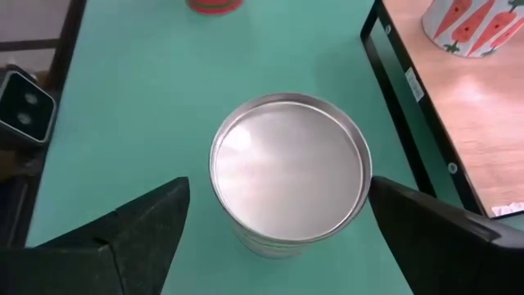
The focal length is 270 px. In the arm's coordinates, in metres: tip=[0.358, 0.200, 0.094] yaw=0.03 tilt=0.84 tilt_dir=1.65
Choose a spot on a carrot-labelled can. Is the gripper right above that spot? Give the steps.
Carrot-labelled can: pixel (470, 25)
Spot straight below the gripper: (285, 192)
Error right in the image ≈ 0.139 m
Error up in the image ≈ 0.129 m
Image right, in the arm's axes = (cos(yaw), sin(yaw)) = (cos(0.03), sin(0.03)) = (1.000, 0.030)
Image up, in the arm's axes = (-sin(yaw), cos(yaw)) = (-0.030, 1.000)
Move = error right × image right + error up × image up = 0.139 × (1.000, 0.030) + 0.129 × (-0.030, 1.000) = (0.135, 0.133) m
New position = tip + move = (0.358, 0.200) + (0.135, 0.133) = (0.493, 0.333) m
Distance to move = √(0.135² + 0.133²) = 0.190 m
Lined up (within 0.02 m)? 0.190 ≥ 0.02, so no
